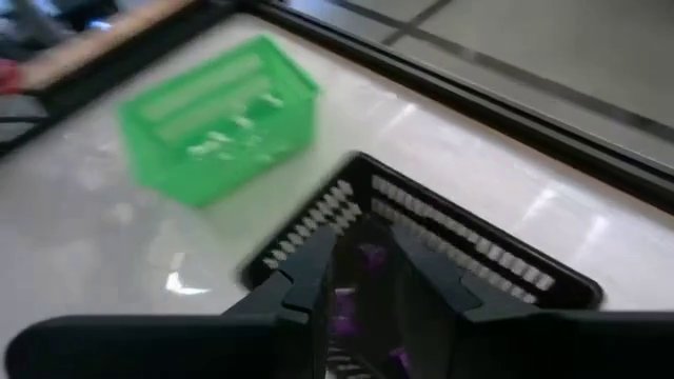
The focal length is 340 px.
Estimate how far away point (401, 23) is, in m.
1.879
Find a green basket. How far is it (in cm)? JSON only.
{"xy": [214, 125], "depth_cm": 33.8}
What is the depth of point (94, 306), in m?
0.254
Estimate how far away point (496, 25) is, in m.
1.742
